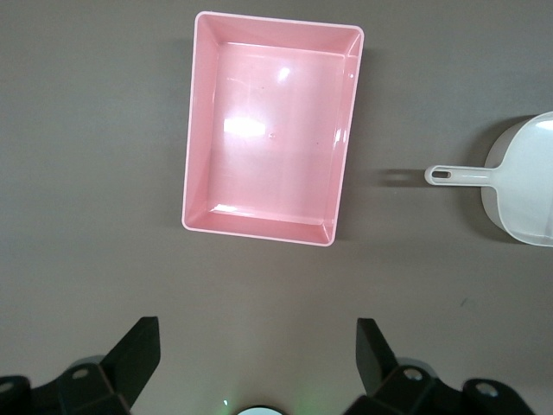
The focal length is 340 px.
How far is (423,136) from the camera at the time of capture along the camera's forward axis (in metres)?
0.584

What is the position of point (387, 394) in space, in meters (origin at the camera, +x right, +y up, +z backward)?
(0.030, -0.051, -0.093)

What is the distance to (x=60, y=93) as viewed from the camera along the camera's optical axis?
59.7 centimetres

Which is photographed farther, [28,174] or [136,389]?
[28,174]

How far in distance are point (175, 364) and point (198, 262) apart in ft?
0.718

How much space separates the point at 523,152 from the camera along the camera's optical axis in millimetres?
574

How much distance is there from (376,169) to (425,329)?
322 mm

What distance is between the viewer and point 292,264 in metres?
0.626

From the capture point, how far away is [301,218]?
610 millimetres

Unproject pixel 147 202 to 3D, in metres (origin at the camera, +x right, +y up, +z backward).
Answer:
(-0.244, 0.016, -0.619)

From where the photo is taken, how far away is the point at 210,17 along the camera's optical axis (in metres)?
0.479

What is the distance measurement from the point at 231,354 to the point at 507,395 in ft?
2.065

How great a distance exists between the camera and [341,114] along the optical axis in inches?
22.25

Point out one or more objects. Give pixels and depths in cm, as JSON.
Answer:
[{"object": "bin", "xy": [273, 138], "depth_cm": 59.3}]

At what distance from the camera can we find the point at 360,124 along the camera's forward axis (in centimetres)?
58.5

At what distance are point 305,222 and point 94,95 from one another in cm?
44.2
